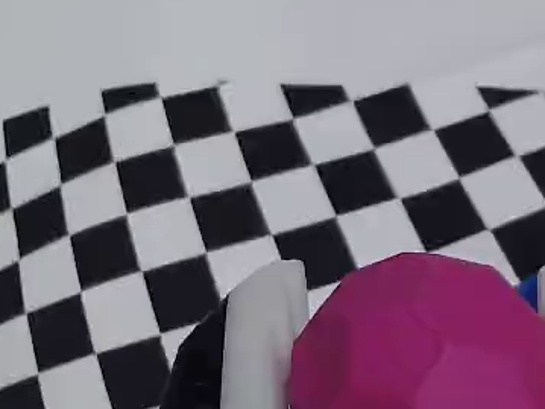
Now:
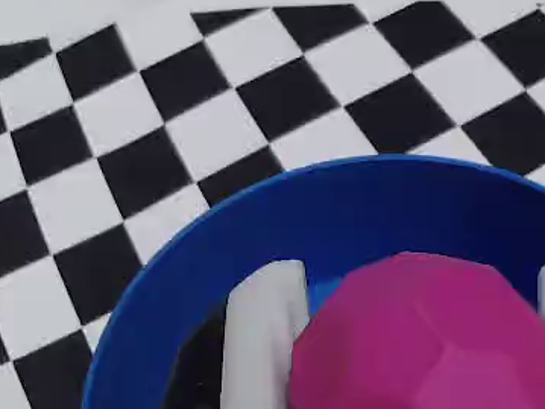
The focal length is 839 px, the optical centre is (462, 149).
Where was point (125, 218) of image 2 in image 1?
[426, 251]
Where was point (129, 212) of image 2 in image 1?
[430, 247]
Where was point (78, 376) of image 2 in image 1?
hidden
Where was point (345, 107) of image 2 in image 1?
out of view
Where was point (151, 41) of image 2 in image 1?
[442, 106]
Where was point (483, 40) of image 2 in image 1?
out of view
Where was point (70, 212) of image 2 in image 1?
[378, 241]
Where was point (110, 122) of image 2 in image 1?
[410, 170]
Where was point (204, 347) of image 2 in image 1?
on the gripper
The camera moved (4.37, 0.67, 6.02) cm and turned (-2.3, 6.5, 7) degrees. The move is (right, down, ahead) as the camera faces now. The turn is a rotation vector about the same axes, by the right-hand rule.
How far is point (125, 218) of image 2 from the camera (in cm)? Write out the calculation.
Same point in image 1: (426, 251)
Lens distortion: too large to triangulate
Depth by eye: about 17.6 cm
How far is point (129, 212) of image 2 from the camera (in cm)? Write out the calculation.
Same point in image 1: (430, 247)
Lens distortion: too large to triangulate
Depth by eye: about 17.7 cm
